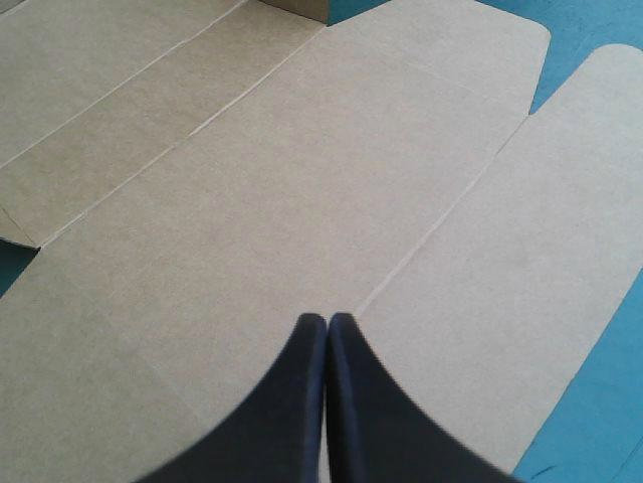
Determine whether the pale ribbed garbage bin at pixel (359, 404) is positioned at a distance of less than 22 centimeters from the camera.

I don't see the pale ribbed garbage bin anywhere in the frame.

